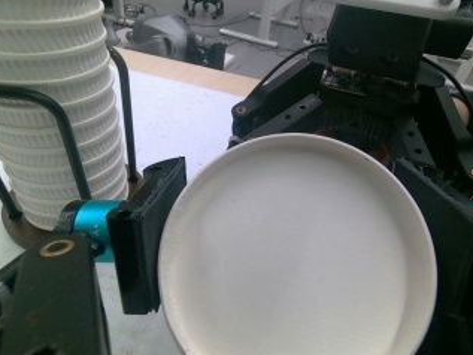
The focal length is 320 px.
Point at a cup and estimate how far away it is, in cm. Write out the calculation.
Position in the image: (294, 251)
Endpoints: (161, 243), (431, 243)
Size in pixels = 431 - 161 = 270 px
True size ≈ 6.3 cm
Depth = focal length · true size / size in pixels = 320 · 6.3 / 270 = 7.5 cm
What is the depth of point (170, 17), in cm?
189.8
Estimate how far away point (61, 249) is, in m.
0.064
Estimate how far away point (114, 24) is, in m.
2.309
